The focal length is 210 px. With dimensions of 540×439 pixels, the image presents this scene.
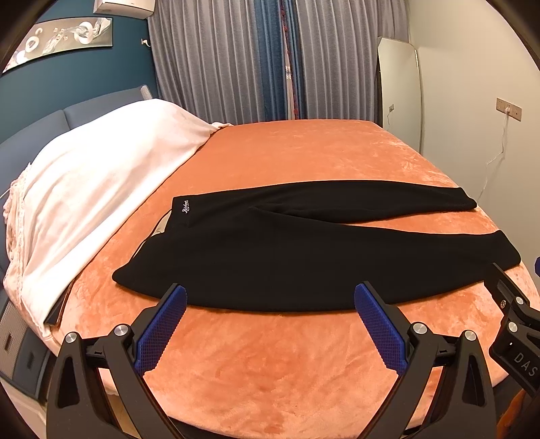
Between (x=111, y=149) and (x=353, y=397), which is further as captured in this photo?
(x=111, y=149)

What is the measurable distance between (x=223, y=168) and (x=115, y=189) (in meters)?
0.42

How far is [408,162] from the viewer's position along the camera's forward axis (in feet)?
2.23

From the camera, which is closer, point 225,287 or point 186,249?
point 225,287

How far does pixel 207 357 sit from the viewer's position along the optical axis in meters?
0.23

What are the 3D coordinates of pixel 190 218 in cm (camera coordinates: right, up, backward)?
(-19.7, 1.8, -49.3)

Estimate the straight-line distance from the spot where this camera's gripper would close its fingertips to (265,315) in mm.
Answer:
174

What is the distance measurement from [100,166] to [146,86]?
5.193 feet

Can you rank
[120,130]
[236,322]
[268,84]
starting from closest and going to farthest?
1. [236,322]
2. [120,130]
3. [268,84]

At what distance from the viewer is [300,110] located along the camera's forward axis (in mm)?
1817

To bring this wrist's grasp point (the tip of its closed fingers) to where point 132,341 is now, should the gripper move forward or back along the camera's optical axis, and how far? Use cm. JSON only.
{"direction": "back", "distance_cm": 7.0}

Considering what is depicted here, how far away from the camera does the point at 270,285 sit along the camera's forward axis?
31.2 centimetres

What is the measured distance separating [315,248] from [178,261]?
0.829 feet

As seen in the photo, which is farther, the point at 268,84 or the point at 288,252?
the point at 268,84

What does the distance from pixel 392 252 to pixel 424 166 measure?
22.69 inches

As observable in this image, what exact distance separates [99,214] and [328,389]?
0.75 m

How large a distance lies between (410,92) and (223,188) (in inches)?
90.57

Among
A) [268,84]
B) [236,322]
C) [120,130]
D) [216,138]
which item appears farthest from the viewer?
[268,84]

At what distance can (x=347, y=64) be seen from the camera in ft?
4.80

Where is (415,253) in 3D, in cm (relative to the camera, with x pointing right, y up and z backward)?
(27.0, -5.0, -31.8)

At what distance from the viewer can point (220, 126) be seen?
4.869 ft

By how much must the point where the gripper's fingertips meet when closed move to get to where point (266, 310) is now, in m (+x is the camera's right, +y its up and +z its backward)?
(-0.005, -0.085, -0.152)

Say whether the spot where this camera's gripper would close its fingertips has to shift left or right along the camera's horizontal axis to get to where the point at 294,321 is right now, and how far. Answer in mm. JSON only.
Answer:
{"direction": "right", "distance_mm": 33}

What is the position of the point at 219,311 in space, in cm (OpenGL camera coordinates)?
(-7.6, -12.7, -28.9)

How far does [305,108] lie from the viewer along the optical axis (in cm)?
180.3

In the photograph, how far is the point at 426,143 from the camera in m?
1.61

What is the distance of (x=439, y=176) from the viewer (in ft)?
1.89
